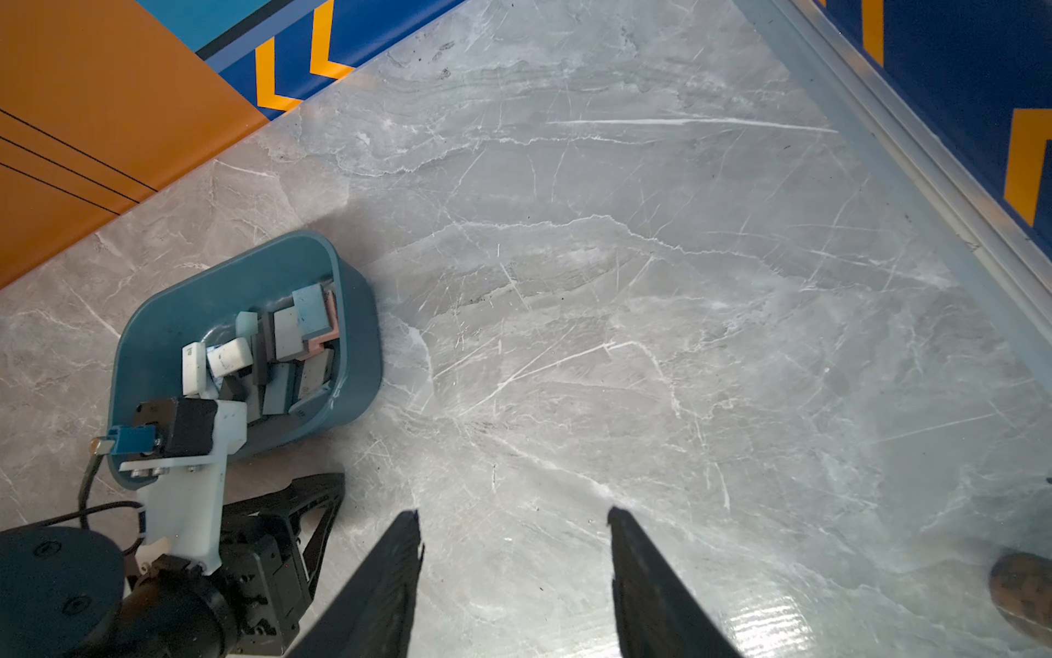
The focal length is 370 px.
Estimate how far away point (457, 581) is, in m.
0.279
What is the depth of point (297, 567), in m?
0.238
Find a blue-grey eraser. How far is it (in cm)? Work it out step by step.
Position in the image: (308, 300)
Edge pixels: (305, 287), (317, 336)
Apparent size = sqrt((317 - 305)^2 + (336 - 287)^2) = 50 px
Real size ≈ 4.7 cm
Distance = focal length * real size / apparent size = 370 * 4.7 / 50 = 34.8 cm
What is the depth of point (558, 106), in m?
0.359
